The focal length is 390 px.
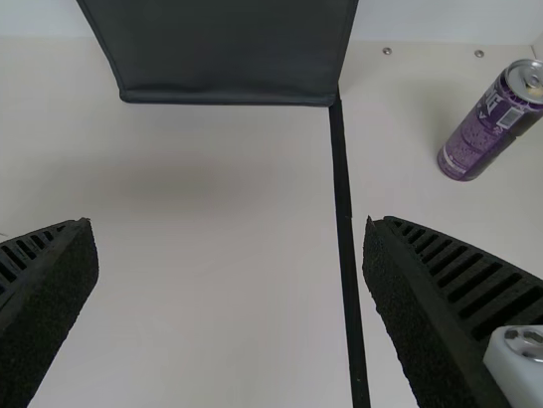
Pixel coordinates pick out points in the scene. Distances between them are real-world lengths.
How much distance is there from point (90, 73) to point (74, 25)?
0.279 feet

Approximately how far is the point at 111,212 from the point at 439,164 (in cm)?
41.6

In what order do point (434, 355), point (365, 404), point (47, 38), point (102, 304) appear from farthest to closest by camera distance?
1. point (47, 38)
2. point (102, 304)
3. point (365, 404)
4. point (434, 355)

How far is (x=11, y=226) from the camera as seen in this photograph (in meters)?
0.450

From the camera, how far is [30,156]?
49.1 centimetres

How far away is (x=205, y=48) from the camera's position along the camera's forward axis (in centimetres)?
46.0

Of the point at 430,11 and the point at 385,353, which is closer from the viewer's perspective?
the point at 385,353

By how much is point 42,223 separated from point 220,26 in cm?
31.1

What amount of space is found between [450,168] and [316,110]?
0.188 m

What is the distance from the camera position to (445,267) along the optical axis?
0.294 feet

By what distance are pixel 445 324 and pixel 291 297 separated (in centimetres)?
36.6

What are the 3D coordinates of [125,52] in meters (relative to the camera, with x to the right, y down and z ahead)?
(-0.176, -0.183, 0.463)

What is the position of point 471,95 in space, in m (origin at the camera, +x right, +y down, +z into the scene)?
(0.288, -0.156, 0.566)

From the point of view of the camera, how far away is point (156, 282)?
16.95 inches

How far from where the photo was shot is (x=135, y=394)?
38.2cm

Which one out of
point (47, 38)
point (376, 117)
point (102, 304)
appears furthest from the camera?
point (47, 38)

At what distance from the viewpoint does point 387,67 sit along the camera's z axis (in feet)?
1.908

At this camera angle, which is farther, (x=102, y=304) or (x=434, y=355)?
(x=102, y=304)

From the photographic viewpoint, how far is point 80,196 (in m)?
0.471

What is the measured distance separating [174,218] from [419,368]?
1.350 feet

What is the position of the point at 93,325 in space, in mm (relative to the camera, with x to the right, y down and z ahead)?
(-189, 130, 408)

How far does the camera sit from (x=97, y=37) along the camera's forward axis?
0.445 m

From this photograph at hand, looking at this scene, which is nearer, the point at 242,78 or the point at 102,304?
the point at 102,304
